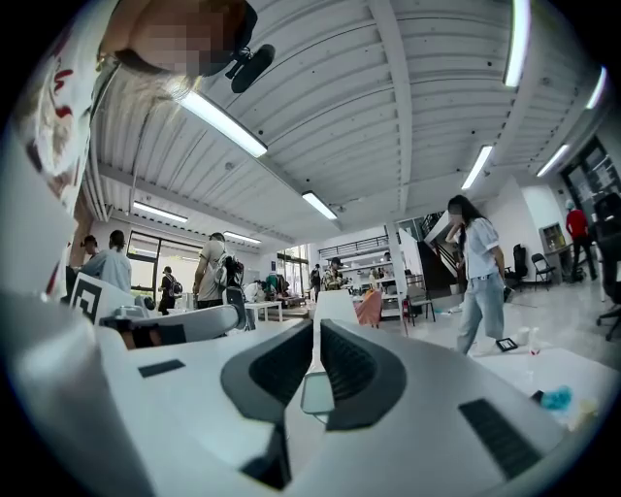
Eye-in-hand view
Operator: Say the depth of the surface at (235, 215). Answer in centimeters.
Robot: 346 centimeters.
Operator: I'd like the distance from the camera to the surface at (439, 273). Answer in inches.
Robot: 204 inches.
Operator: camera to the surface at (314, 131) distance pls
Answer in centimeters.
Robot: 162 centimeters.
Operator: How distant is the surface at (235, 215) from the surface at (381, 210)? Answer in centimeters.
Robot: 397 centimeters.
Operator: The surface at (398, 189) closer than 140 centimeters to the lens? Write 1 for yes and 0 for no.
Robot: 0
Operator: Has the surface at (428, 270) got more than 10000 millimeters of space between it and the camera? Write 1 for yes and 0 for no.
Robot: 0
